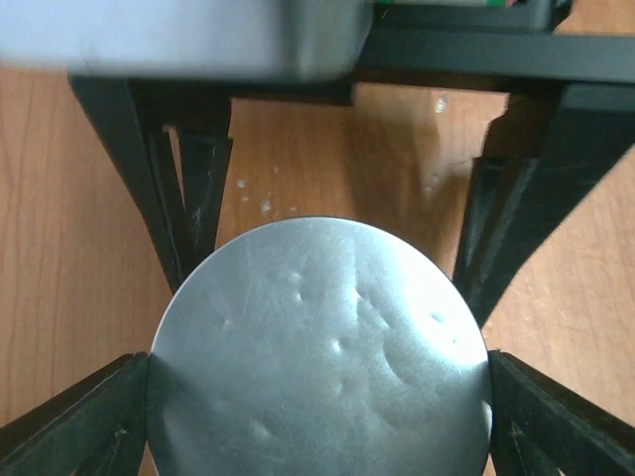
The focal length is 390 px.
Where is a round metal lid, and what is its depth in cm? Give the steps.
Pixel: (318, 349)
Edge pixels: (152, 346), (484, 346)
Apparent size = 484 - 152 = 332 px
Physical size ≈ 7.9 cm
Depth = focal length × physical size / apparent size = 390 × 7.9 / 332 = 9.3 cm
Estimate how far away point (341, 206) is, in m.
0.17
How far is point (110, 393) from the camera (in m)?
0.08
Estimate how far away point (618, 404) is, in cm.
14.2
